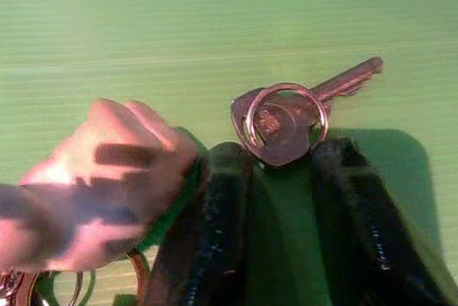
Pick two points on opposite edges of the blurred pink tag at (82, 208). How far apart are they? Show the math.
Actual size ≈ 2.7 cm
Opposite edges: (48, 158), (117, 257)
Size in the image = sqrt((117 - 48)^2 + (257 - 158)^2) = 121 px
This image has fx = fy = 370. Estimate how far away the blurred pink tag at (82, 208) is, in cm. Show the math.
Depth = focal length * actual size / size in the image = 370 * 2.7 / 121 = 8.3 cm
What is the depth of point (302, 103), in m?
0.105
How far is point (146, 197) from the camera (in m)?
0.083
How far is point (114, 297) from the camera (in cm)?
9.1
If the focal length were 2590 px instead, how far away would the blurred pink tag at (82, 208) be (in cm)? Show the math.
Depth = focal length * actual size / size in the image = 2590 * 2.7 / 121 = 57.8 cm
